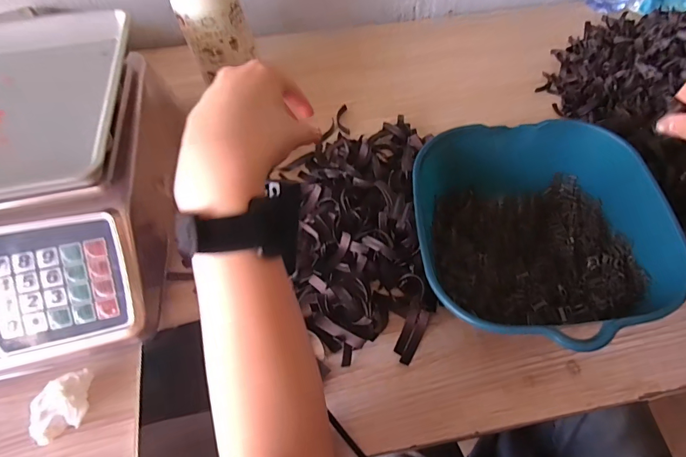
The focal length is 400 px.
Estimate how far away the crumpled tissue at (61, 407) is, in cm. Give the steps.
Endpoints: (29, 412), (93, 376)
Actual span: about 6.1 cm
Apparent span = sqrt((93 - 29)^2 + (412 - 376)^2) = 73 px
Depth = focal length * actual span / apparent span = 400 * 6.1 / 73 = 33.4 cm
